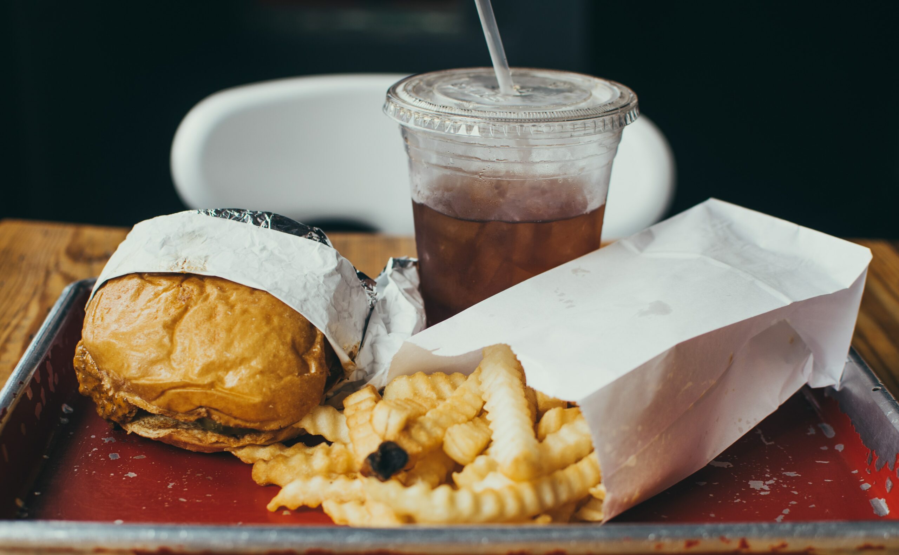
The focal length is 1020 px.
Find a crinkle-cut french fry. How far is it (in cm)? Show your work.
Pixel: (487, 499)
Endpoints: (371, 497), (599, 480)
Size in pixels = √((599 − 371)² + (497 − 480)²) = 229 px
True size ≈ 7.2 cm
Distance = focal length × true size ÷ size in pixels = 1020 × 7.2 ÷ 229 = 32.1 cm
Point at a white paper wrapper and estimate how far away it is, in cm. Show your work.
Pixel: (670, 336)
Endpoints: (379, 382), (860, 296)
Size in pixels = √((860 − 379)² + (382 − 296)²) = 489 px
True size ≈ 18.5 cm
Distance = focal length × true size ÷ size in pixels = 1020 × 18.5 ÷ 489 = 38.6 cm
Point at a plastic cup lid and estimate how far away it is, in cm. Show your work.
Pixel: (515, 112)
Endpoints: (386, 101), (637, 109)
Size in pixels = √((637 − 386)² + (109 − 101)²) = 251 px
True size ≈ 10.2 cm
Distance = focal length × true size ÷ size in pixels = 1020 × 10.2 ÷ 251 = 41.5 cm
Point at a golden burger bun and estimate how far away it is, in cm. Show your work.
Pixel: (201, 360)
Endpoints: (82, 340), (325, 382)
Size in pixels = √((325 − 82)² + (382 − 340)²) = 247 px
True size ≈ 8.8 cm
Distance = focal length × true size ÷ size in pixels = 1020 × 8.8 ÷ 247 = 36.3 cm
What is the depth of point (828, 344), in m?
0.409
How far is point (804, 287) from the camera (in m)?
0.398
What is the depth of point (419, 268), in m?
0.467
